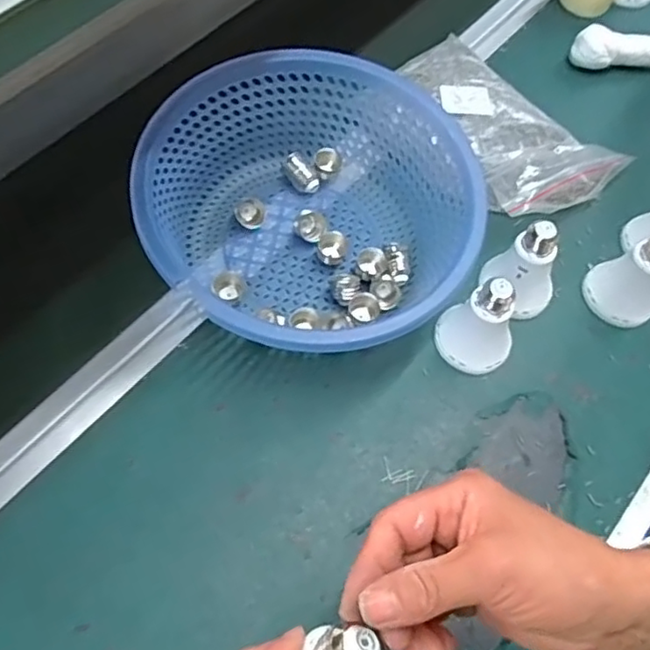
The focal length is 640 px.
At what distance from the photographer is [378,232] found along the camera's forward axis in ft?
2.02

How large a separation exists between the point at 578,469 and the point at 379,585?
32.6 centimetres

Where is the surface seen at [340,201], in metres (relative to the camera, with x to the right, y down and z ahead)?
(0.014, -0.121, 0.626)

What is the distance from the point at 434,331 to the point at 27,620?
1.270 feet

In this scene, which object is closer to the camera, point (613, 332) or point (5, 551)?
point (5, 551)

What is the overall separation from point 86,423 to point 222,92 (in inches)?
11.97

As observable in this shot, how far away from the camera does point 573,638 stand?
250 millimetres

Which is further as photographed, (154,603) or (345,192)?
(345,192)

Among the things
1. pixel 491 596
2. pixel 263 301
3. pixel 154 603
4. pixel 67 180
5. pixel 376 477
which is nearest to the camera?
pixel 491 596

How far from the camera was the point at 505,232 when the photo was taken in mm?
622

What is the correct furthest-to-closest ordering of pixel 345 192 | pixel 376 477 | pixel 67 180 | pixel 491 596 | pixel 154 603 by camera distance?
pixel 67 180 > pixel 345 192 > pixel 376 477 > pixel 154 603 > pixel 491 596

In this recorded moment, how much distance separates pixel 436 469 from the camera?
1.682 feet

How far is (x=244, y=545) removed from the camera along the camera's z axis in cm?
47.7

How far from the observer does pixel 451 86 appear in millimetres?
653

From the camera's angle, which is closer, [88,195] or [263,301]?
[263,301]

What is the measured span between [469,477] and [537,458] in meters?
0.27

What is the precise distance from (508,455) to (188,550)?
264 millimetres

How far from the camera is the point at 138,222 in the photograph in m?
0.48

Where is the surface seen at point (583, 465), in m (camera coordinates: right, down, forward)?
(0.208, 0.113, 0.521)

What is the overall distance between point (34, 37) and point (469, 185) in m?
0.63

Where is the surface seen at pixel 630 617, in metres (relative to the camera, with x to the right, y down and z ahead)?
(0.116, 0.112, 0.247)

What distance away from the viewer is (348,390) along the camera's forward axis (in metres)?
0.54

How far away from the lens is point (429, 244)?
0.57 metres
